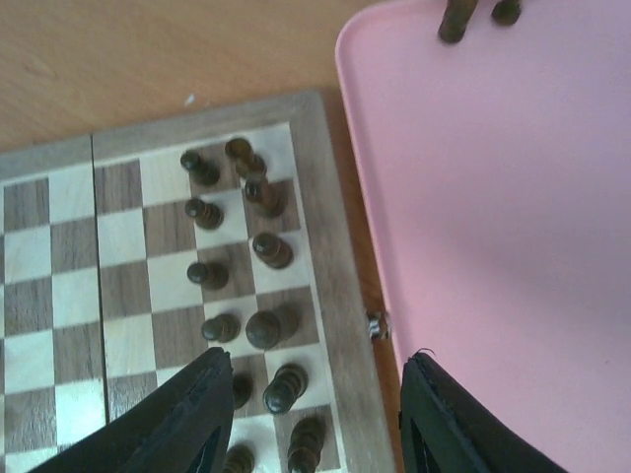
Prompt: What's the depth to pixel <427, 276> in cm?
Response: around 22.4 centimeters

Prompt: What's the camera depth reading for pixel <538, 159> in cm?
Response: around 23.1 centimeters

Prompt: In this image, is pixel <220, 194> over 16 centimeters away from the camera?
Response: yes

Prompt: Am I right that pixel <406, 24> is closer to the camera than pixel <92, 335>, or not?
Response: no

